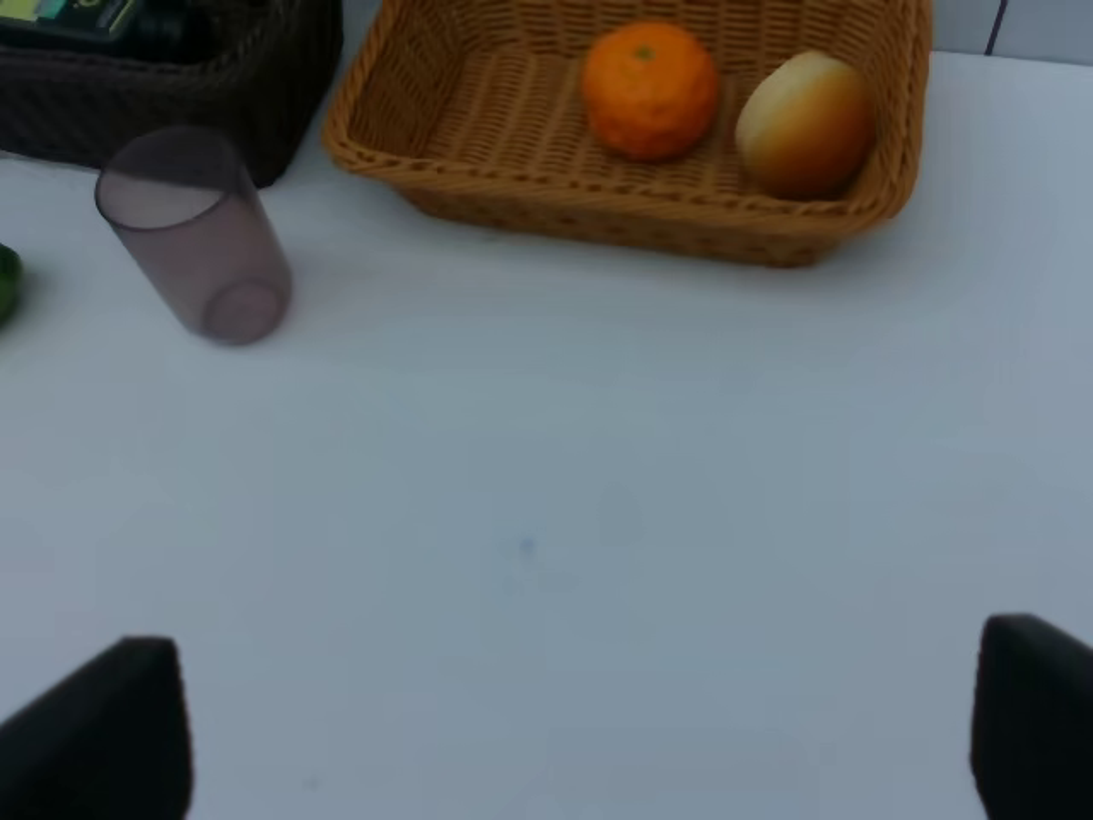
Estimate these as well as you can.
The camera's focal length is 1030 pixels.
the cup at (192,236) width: 6.5 cm
